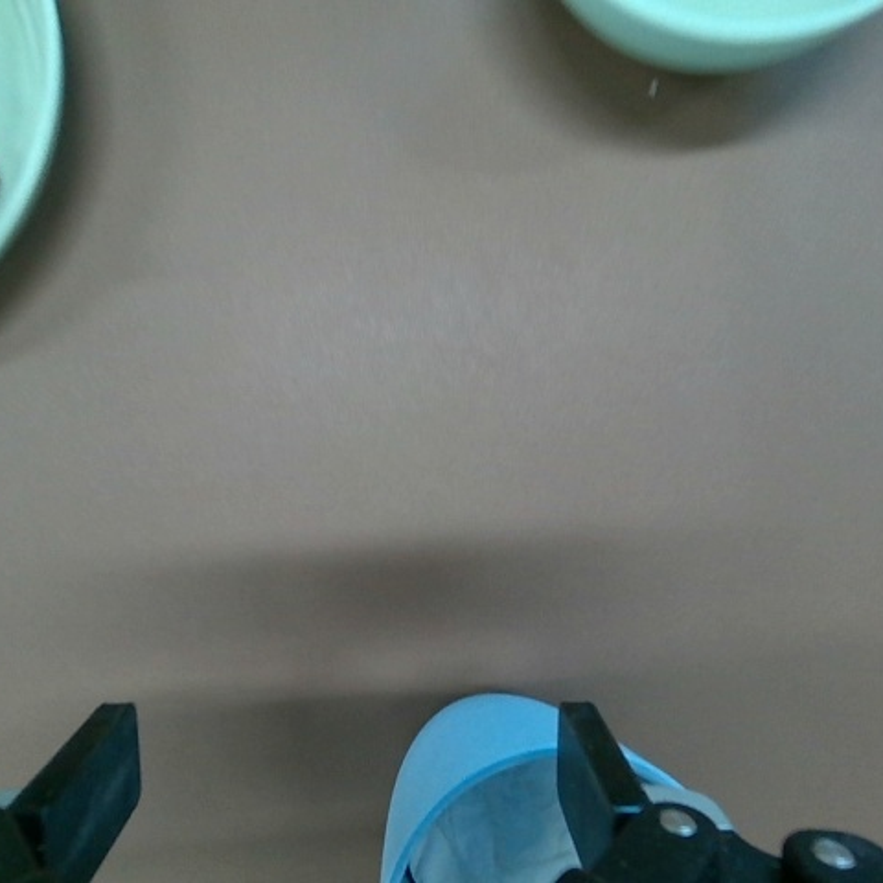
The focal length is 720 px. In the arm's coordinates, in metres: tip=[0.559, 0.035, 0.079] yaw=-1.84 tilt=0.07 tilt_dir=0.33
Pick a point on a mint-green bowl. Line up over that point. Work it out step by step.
Mint-green bowl: pixel (676, 35)
Where the gripper would land: (374, 618)
Offset right in the image ~ 0.089 m
Offset up in the image ~ 0.172 m
Image right, in the arm's axes = (cos(yaw), sin(yaw)) = (cos(-1.84), sin(-1.84)) = (-0.266, -0.964)
Image up, in the arm's axes = (-sin(yaw), cos(yaw)) = (0.964, -0.266)
Move = offset right * image right + offset up * image up = 0.089 * (-0.266, -0.964) + 0.172 * (0.964, -0.266) = (0.142, -0.132) m
New position = tip + move = (0.559, 0.035) + (0.142, -0.132) = (0.701, -0.097) m
Distance to move = sqrt(0.142**2 + (-0.132)**2) = 0.194 m
Lined up already (within 0.02 m)? 0.194 >= 0.02, so no
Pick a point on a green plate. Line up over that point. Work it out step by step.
Green plate: pixel (10, 37)
Where the gripper would land: (374, 618)
Offset right in the image ~ -0.122 m
Offset up in the image ~ 0.206 m
Image right, in the arm's axes = (cos(yaw), sin(yaw)) = (cos(-1.84), sin(-1.84)) = (-0.266, -0.964)
Image up, in the arm's axes = (-sin(yaw), cos(yaw)) = (0.964, -0.266)
Move = offset right * image right + offset up * image up = -0.122 * (-0.266, -0.964) + 0.206 * (0.964, -0.266) = (0.231, 0.063) m
New position = tip + move = (0.559, 0.035) + (0.231, 0.063) = (0.790, 0.098) m
Distance to move = sqrt(0.231**2 + 0.063**2) = 0.239 m
Lined up already (within 0.02 m)? 0.239 >= 0.02, so no
